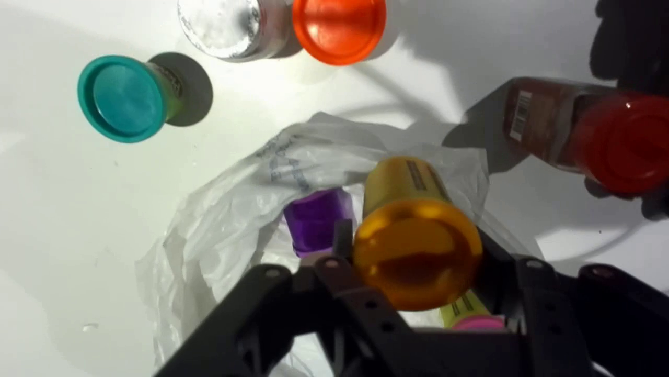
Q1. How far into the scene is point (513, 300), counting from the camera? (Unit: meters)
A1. 0.104

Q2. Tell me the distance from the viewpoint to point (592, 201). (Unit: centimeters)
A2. 29.5

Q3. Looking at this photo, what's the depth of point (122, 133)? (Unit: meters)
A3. 0.234

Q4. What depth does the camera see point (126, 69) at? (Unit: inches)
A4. 8.7

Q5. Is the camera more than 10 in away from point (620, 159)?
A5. nope

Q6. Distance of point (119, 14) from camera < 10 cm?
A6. nope

